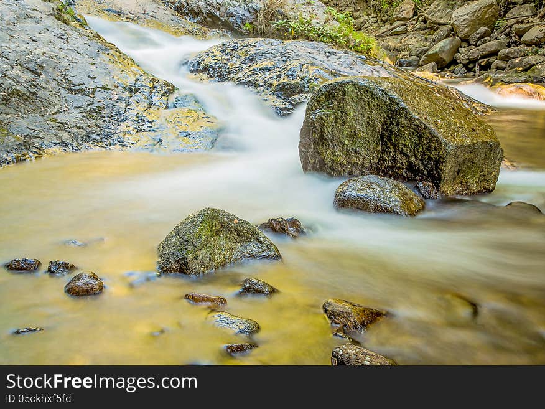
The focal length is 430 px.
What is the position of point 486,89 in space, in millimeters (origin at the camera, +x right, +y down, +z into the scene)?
(6802, -3652, 13732)

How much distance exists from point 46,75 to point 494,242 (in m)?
6.29

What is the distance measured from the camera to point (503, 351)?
2.18m

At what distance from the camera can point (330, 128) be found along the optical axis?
4905 mm

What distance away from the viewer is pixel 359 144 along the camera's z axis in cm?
482

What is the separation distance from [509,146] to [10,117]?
772 cm

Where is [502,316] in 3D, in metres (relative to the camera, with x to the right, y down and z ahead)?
(1.35, 0.66, 2.53)

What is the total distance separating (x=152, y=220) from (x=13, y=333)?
1.91 m

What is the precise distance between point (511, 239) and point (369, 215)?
122 centimetres

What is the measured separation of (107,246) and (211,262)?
0.95m

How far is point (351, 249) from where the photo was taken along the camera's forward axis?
3497 mm

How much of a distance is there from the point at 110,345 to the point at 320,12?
11.7 metres

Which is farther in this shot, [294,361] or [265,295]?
[265,295]

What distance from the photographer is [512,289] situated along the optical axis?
2896 mm

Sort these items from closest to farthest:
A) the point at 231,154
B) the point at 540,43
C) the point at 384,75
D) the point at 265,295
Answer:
the point at 265,295, the point at 231,154, the point at 384,75, the point at 540,43

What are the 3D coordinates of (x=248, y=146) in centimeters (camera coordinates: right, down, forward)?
(-38, -92, 690)

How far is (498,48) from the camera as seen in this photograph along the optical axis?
18986 mm

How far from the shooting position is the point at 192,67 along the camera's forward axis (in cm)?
914

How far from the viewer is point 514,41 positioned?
64.2 feet

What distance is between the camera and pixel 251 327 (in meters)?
2.21

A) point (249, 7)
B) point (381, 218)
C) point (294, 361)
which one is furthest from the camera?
point (249, 7)

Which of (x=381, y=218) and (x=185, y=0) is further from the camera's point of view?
(x=185, y=0)

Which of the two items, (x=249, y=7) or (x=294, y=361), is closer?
(x=294, y=361)
